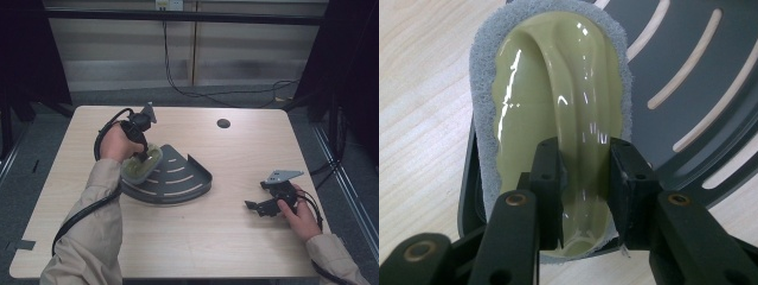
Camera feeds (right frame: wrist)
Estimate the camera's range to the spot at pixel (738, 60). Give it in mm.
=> The spot at pixel (738, 60) sits about 200 mm away.
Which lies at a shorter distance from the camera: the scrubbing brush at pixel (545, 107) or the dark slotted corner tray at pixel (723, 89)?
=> Should be the scrubbing brush.
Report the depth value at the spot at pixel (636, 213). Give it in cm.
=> 7.9 cm from the camera.
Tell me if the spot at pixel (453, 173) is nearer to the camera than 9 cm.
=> no
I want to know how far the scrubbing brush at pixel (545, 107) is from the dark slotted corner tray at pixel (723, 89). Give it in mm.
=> I'd say 163 mm.
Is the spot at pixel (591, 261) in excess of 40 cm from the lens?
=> no
